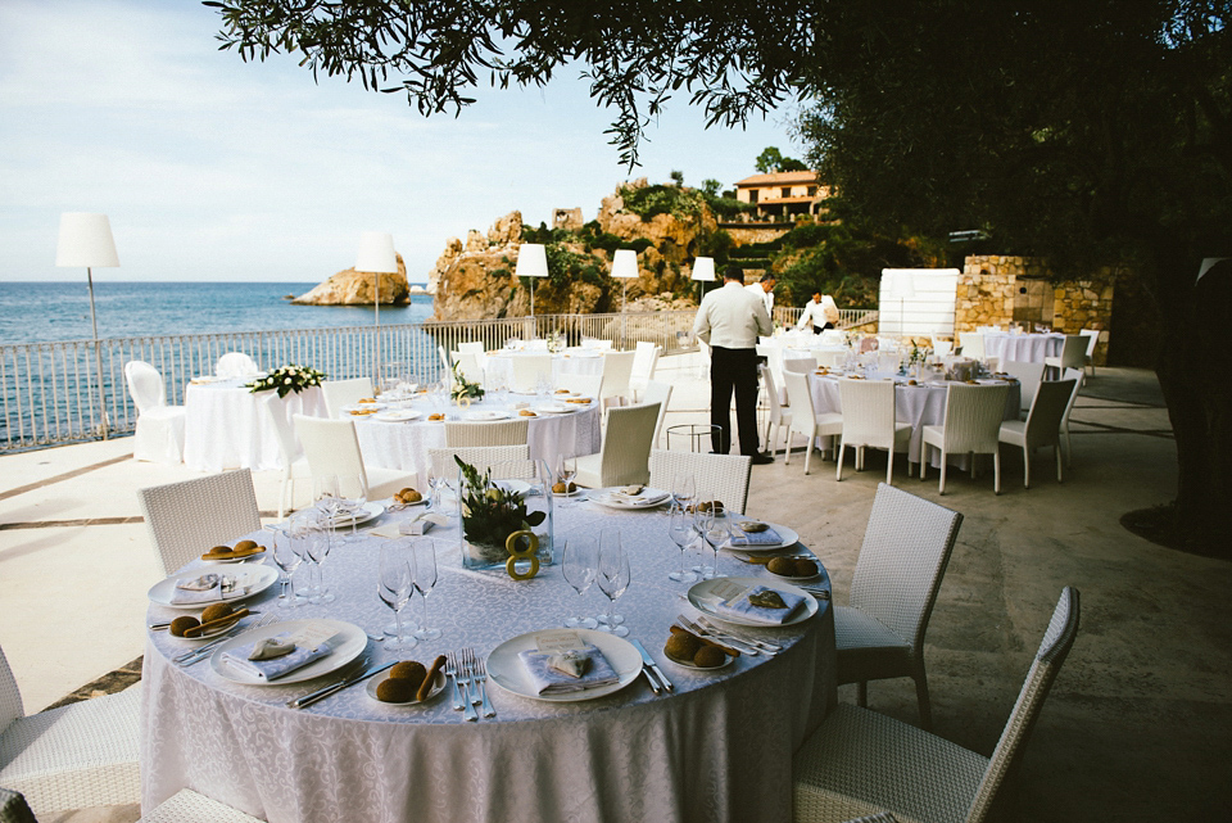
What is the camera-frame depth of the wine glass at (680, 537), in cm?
217.6
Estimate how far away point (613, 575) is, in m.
1.73
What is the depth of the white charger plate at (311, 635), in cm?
164.2
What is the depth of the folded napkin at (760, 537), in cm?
241.6
